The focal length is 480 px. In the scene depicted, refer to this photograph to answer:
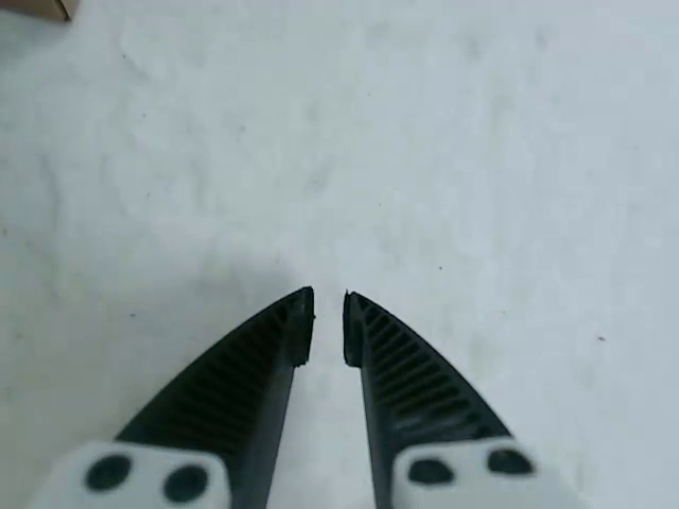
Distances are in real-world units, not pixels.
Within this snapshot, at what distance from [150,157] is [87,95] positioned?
0.095 ft

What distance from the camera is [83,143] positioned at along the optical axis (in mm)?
153

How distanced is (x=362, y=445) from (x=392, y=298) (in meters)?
0.048

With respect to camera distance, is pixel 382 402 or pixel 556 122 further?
pixel 556 122

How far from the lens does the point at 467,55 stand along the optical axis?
0.190 metres

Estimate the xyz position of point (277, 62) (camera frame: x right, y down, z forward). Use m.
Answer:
(-0.026, -0.070, 0.173)

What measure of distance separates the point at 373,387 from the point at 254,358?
2.8 cm

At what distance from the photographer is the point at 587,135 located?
0.193 meters

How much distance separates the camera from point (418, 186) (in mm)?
173

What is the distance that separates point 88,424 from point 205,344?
0.038m

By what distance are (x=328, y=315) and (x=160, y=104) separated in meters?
0.090

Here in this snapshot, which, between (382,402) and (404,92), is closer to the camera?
(382,402)

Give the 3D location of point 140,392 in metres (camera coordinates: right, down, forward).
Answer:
(-0.061, 0.041, 0.141)

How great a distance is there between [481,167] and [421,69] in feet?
0.145

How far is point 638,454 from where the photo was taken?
168mm

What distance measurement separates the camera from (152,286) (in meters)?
0.148

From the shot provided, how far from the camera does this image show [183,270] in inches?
5.93

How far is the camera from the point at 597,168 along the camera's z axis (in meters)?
0.191

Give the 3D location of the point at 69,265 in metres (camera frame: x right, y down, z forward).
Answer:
(-0.084, 0.003, 0.144)

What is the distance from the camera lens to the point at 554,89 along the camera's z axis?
19.5 cm

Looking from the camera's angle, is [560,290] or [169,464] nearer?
[169,464]
